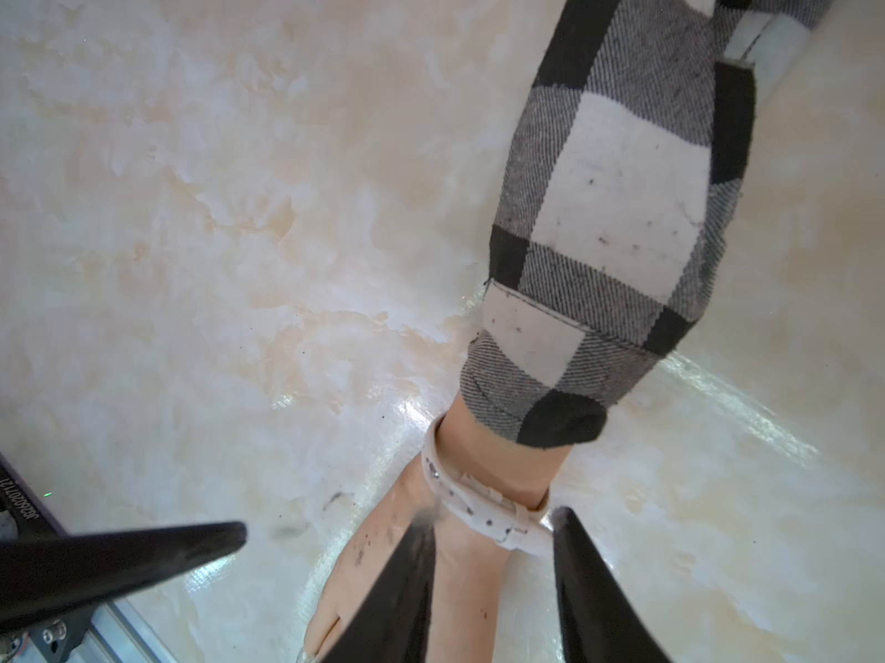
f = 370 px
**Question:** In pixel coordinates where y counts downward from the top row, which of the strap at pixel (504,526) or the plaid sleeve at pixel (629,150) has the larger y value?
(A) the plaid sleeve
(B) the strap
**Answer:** (B) the strap

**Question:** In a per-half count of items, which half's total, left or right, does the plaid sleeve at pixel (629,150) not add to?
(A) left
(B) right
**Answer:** (A) left

